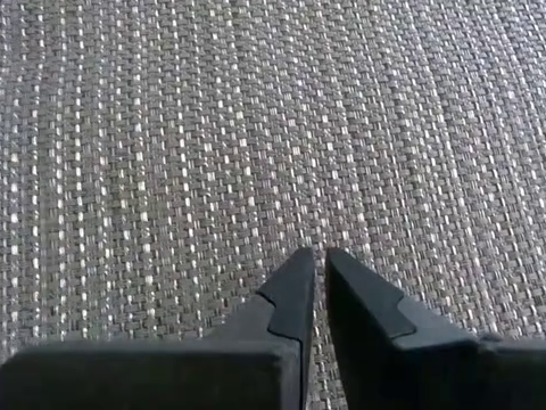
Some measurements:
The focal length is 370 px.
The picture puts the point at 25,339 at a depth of 12.3 centimetres.
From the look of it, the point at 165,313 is 12.4 centimetres from the camera.
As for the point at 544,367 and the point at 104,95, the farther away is the point at 104,95.
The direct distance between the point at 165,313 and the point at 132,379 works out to 9.5 centimetres.
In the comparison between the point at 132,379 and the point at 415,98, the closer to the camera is the point at 132,379.
